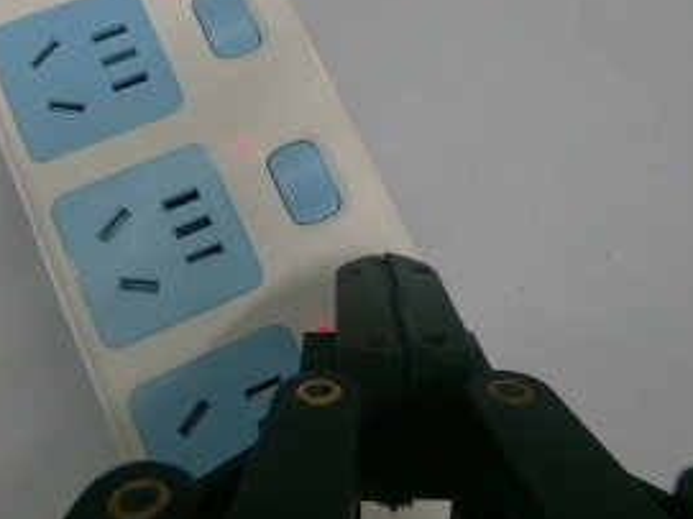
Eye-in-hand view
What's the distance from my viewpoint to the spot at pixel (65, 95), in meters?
Approx. 0.116 m.

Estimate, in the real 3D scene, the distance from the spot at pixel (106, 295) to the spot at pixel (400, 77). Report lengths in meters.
Approx. 0.099 m.

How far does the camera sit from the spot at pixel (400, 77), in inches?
Approx. 6.2 in.

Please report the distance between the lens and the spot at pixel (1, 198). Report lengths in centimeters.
Approx. 13.8 cm.

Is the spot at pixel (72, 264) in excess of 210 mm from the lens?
Nope.

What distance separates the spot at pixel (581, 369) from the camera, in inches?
Approx. 5.8 in.

